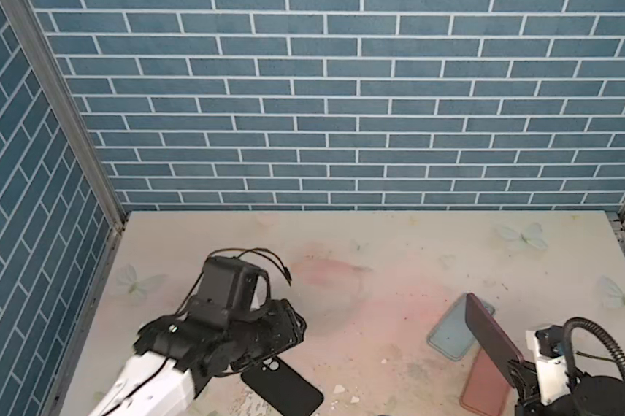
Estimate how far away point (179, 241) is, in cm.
122.0
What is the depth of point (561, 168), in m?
1.176
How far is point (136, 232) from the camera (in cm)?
122.9
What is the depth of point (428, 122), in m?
1.080
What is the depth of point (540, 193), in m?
1.229
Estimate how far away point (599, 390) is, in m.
0.554
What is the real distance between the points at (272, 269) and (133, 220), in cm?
71.8
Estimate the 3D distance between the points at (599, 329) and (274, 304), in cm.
39.9
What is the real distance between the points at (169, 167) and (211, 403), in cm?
52.8
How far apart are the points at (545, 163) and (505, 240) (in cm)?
18.5
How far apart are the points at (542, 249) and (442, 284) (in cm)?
25.5
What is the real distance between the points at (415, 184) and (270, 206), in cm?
33.9
